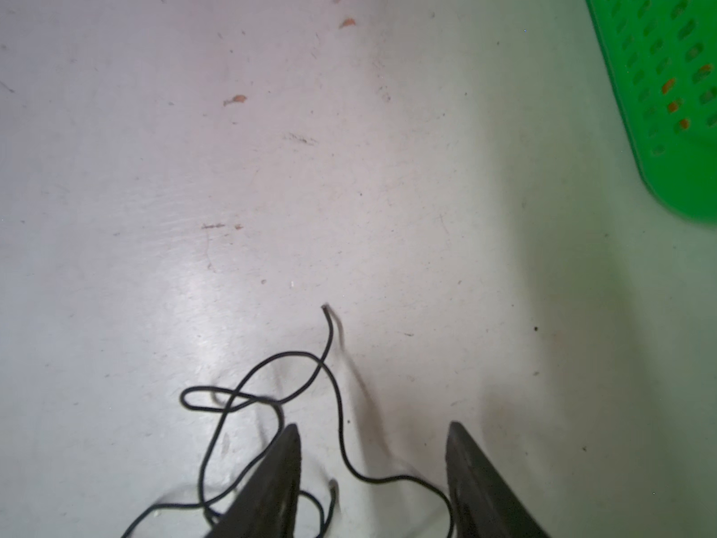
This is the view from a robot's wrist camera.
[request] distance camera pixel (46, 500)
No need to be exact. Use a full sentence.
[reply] From the viewpoint of this photo, pixel (46, 500) is 129mm away.
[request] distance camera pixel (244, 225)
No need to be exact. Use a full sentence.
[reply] From the viewpoint of this photo, pixel (244, 225) is 138mm away.
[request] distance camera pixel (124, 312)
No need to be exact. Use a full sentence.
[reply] From the viewpoint of this photo, pixel (124, 312) is 135mm away.
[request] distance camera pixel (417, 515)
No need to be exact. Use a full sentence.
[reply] From the viewpoint of this photo, pixel (417, 515) is 127mm away.
